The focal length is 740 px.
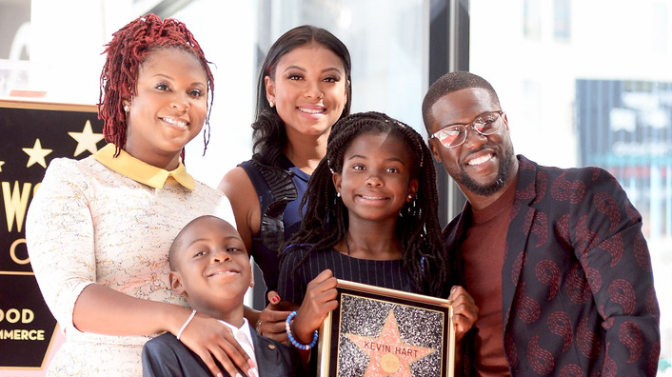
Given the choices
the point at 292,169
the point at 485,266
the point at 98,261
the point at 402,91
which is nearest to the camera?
the point at 98,261

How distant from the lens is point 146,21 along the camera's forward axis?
7.96 ft

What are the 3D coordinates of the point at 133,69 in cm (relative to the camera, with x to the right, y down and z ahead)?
(-64, -38, 234)

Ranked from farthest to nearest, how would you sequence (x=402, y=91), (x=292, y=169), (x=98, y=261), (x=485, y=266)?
(x=402, y=91) → (x=292, y=169) → (x=485, y=266) → (x=98, y=261)

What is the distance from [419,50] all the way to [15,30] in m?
2.91

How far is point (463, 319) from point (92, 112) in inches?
79.4

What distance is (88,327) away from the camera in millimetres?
2035

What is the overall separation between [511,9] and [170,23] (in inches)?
88.5

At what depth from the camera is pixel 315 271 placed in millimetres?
2591

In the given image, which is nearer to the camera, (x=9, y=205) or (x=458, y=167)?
(x=458, y=167)

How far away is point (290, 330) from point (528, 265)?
0.81 metres

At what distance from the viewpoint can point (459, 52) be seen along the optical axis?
13.7ft

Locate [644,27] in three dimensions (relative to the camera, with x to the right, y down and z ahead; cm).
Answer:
(145, -76, 347)

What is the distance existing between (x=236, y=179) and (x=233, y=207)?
131 mm

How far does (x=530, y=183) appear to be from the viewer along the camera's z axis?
2.51 meters

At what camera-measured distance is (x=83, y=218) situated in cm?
213

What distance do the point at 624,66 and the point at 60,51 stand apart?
3.37 m

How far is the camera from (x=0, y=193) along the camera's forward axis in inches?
130

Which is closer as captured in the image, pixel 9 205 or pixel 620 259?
pixel 620 259

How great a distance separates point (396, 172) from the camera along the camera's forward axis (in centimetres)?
258

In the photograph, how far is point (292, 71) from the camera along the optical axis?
3101mm

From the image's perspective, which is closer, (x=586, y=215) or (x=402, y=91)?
(x=586, y=215)

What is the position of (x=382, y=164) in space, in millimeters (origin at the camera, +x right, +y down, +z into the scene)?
(161, -85, 2576)
